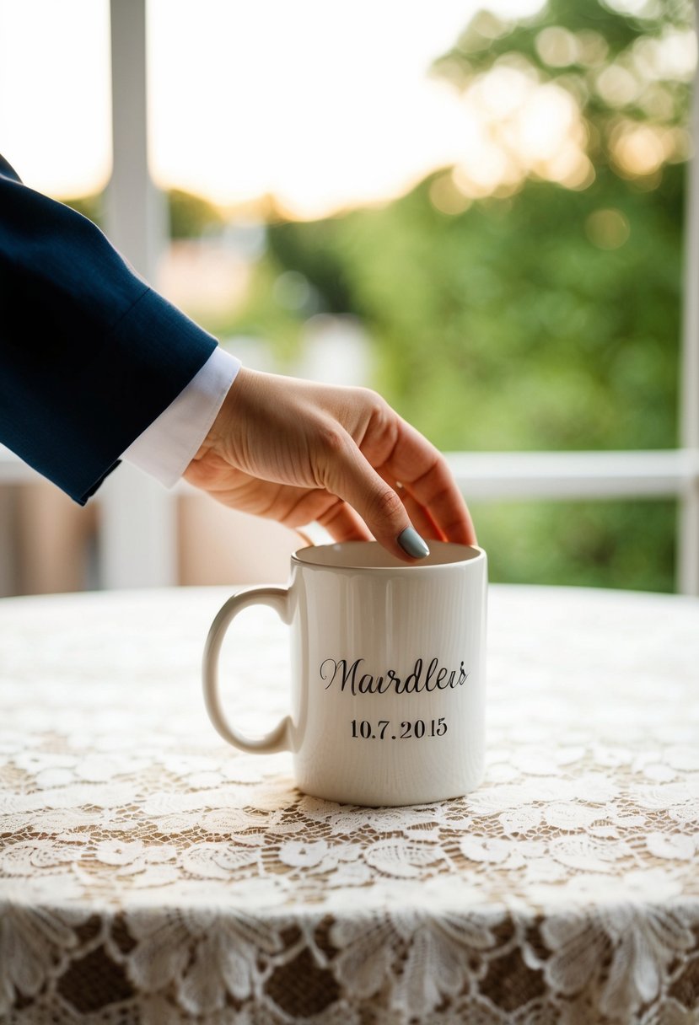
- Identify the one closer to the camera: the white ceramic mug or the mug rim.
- the white ceramic mug
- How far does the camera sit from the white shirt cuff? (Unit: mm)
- 631mm
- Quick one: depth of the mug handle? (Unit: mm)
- 584mm
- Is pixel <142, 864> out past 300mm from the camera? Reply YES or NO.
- YES
